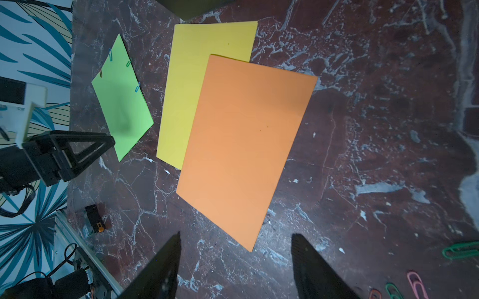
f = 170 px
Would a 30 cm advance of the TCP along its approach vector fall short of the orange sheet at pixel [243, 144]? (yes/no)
no

